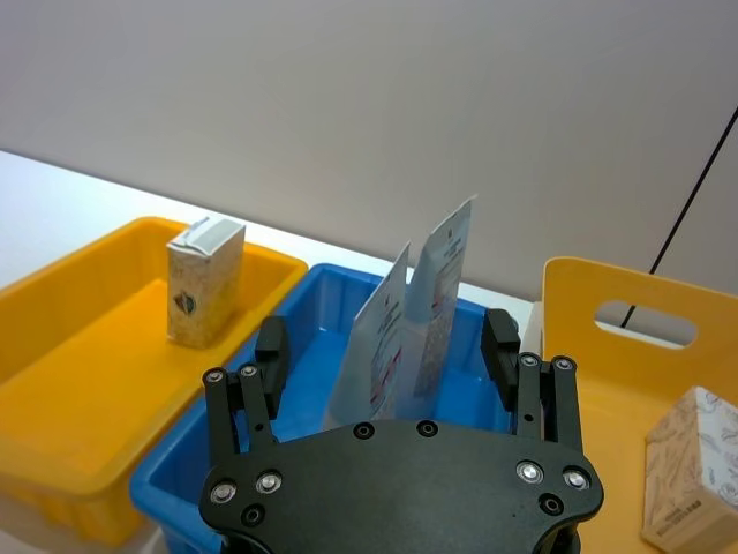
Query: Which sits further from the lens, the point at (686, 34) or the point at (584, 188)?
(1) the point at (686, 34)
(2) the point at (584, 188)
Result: 2
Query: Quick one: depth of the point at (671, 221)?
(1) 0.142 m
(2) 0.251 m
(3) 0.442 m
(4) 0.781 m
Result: 3
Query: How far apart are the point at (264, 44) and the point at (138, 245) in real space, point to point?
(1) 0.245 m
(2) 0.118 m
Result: 1
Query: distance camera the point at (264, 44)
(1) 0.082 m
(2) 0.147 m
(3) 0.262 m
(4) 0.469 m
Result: 4
